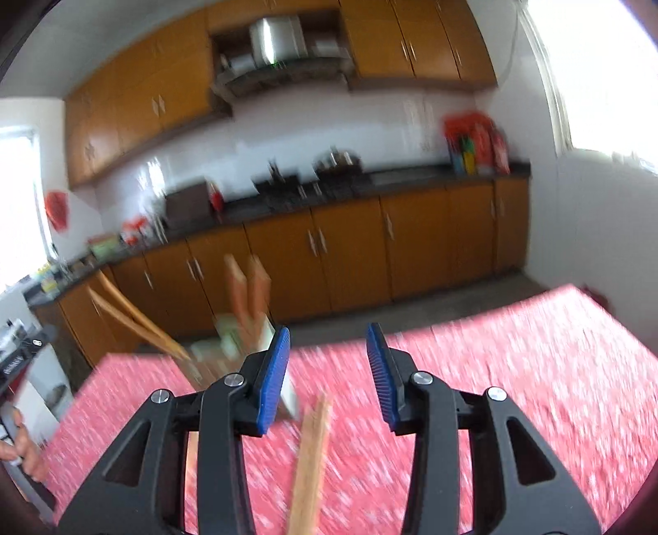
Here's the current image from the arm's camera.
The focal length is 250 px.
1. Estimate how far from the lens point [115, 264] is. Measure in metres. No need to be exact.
1.3 m.
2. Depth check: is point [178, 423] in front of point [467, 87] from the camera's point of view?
Yes.
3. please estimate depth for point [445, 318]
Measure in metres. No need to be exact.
1.4 m.
